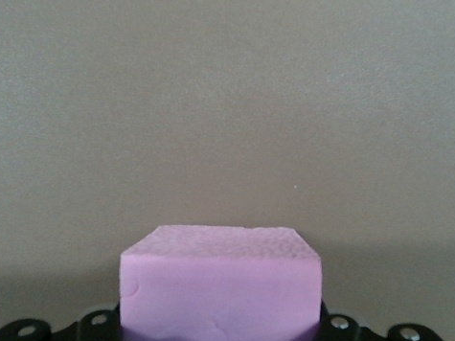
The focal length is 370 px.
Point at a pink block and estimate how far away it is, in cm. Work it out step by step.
Position in the image: (220, 301)
Opposite edges: (121, 304), (319, 304)
Size in pixels = 319 - 121 = 198 px
Real size ≈ 5.6 cm
Depth = focal length · real size / size in pixels = 370 · 5.6 / 198 = 10.5 cm
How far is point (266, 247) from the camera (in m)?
0.125
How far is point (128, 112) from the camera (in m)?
0.165
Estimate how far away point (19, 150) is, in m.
0.155
